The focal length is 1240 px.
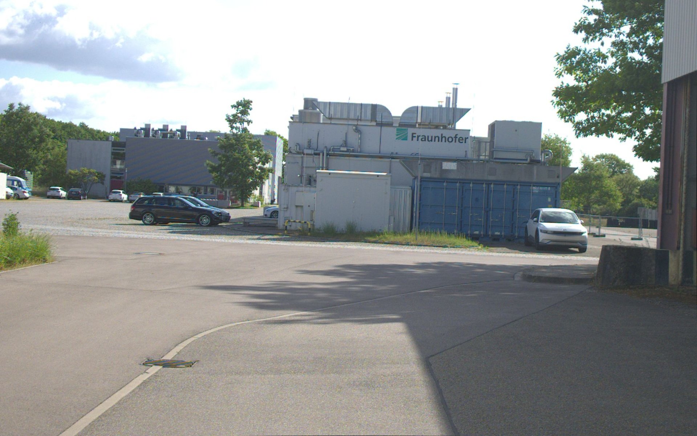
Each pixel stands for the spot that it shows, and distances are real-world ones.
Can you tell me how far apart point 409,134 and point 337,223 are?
347 inches

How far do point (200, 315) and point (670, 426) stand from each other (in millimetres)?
8532

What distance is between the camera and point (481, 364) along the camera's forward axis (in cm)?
1189

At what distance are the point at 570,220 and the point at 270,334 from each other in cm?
3423

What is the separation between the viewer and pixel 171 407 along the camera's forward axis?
30.9 ft

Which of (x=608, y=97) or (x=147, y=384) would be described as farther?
(x=608, y=97)

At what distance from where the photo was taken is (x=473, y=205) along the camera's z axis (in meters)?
52.4

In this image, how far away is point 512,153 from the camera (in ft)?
191

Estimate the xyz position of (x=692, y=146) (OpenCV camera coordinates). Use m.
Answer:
(6.57, -1.26, 23.58)

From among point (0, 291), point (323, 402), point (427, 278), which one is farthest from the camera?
point (427, 278)

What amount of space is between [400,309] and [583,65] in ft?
58.5

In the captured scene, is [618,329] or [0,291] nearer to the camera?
[618,329]

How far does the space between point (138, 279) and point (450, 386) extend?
11.8 meters

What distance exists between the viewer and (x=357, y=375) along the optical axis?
11244mm

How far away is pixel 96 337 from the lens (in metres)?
13.5

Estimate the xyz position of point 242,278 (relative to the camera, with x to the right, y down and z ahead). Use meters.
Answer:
(-1.89, 1.17, 22.58)

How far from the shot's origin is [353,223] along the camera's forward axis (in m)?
51.8

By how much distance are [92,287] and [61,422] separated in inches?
428

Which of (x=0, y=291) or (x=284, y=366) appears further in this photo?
(x=0, y=291)

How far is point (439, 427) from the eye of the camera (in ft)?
28.2

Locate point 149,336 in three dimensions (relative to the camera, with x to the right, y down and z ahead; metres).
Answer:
(-2.18, 1.36, 13.81)

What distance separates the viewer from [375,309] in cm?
1808

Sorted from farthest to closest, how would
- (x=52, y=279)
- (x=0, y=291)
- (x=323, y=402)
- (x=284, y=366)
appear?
(x=52, y=279), (x=0, y=291), (x=284, y=366), (x=323, y=402)
